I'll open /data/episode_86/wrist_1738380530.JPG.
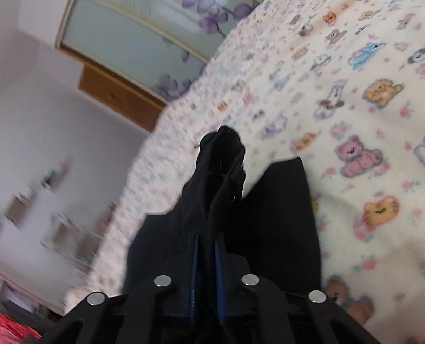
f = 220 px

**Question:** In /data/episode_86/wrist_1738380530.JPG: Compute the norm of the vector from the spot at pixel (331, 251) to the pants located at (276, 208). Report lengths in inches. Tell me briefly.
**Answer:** About 2.1 inches, straight-line.

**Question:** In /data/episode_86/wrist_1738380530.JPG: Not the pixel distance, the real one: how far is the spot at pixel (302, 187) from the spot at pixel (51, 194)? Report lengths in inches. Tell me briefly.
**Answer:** Best guess: 108.1 inches.

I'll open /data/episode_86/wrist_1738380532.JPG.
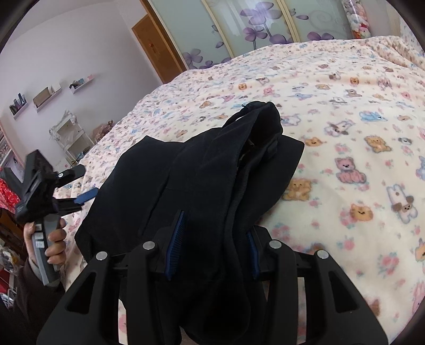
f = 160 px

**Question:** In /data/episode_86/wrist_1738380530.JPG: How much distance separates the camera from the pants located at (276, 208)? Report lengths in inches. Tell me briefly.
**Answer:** I'd say 5.9 inches.

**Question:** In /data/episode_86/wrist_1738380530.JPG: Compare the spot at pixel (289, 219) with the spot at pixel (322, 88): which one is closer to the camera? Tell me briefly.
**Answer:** The spot at pixel (289, 219) is closer.

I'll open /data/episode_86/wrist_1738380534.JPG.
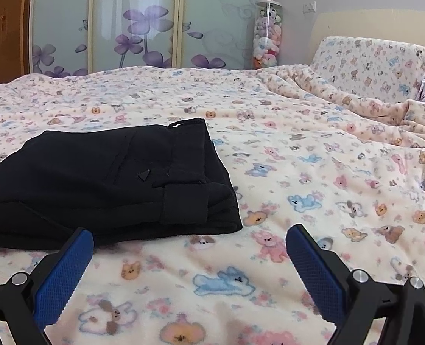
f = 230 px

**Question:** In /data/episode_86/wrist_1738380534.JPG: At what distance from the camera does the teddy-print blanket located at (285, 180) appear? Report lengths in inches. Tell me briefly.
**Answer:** Depth: 12.5 inches.

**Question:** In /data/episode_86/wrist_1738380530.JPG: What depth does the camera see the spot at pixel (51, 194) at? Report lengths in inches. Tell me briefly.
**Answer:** The camera is 80.6 inches from the spot at pixel (51, 194).

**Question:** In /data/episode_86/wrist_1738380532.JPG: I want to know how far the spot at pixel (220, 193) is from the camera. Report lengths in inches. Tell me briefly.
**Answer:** It's roughly 4.2 inches from the lens.

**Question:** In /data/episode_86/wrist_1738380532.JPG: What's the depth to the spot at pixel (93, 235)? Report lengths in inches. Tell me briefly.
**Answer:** I'd say 6.7 inches.

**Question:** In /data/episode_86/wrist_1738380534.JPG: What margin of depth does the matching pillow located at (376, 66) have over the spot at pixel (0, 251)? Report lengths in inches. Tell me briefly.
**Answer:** The matching pillow located at (376, 66) is farther by 19.6 inches.

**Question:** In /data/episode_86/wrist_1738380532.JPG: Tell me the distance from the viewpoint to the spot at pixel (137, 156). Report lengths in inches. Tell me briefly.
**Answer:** Depth: 10.1 inches.

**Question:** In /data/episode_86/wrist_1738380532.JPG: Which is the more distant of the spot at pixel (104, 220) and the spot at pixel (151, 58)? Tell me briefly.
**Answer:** The spot at pixel (151, 58) is the more distant one.

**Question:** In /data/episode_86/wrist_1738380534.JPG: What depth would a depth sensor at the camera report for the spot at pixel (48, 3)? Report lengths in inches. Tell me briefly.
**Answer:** The spot at pixel (48, 3) sits about 54.5 inches away.

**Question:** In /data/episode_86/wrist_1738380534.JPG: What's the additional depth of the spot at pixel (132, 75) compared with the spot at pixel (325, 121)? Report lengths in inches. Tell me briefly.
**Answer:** 21.2 inches more distance.

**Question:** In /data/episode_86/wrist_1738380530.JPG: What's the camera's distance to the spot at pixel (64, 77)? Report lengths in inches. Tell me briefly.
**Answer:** About 106.6 inches.

